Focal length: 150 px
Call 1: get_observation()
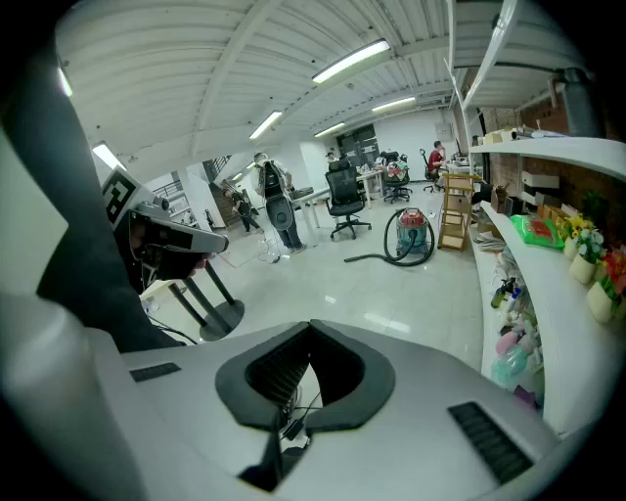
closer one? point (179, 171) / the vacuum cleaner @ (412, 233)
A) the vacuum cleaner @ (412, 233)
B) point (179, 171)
A)
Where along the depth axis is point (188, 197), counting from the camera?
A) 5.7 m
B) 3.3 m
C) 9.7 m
B)
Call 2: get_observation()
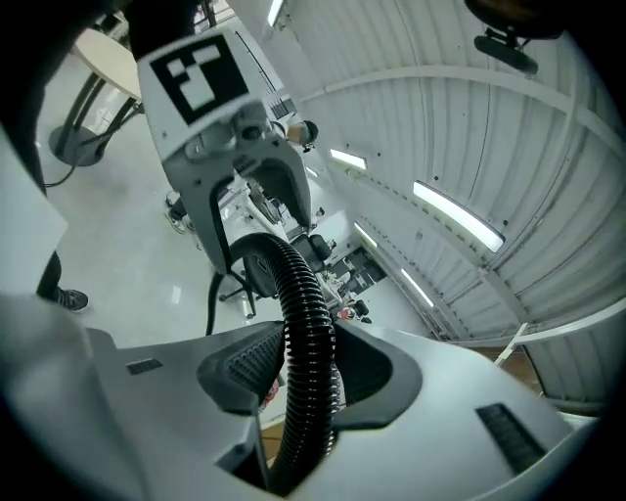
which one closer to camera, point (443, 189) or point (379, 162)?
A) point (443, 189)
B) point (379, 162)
A)
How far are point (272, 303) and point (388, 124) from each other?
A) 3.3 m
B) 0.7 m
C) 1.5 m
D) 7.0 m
A)
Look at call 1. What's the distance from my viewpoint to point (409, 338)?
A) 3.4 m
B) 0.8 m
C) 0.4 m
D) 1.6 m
B)
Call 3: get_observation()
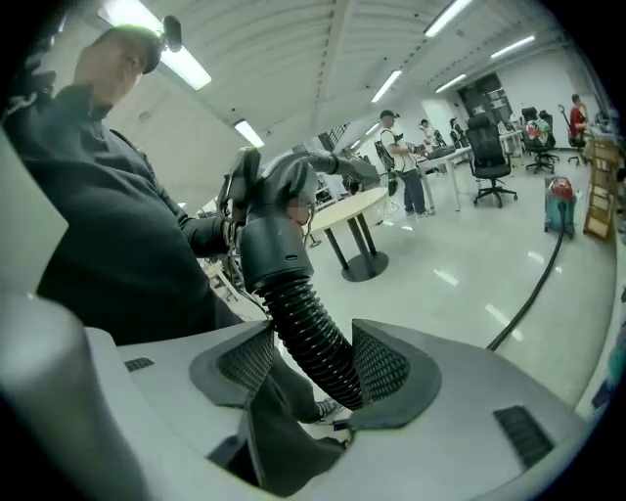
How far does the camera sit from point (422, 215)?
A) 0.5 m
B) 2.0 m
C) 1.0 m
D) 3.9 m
B)
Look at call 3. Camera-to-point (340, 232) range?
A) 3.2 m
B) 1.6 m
A)
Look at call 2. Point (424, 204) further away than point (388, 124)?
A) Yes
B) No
A)
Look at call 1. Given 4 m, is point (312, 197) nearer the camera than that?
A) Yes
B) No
A)
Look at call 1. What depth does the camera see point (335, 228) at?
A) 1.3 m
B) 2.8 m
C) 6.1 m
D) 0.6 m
B)
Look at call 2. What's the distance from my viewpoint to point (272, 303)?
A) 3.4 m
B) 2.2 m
B)
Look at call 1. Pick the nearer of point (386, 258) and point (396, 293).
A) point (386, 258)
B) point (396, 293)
B)
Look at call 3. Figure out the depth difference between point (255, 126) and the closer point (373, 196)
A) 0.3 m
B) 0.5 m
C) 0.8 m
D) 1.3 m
D)
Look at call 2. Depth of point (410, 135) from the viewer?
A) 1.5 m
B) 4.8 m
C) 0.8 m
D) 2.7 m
A)
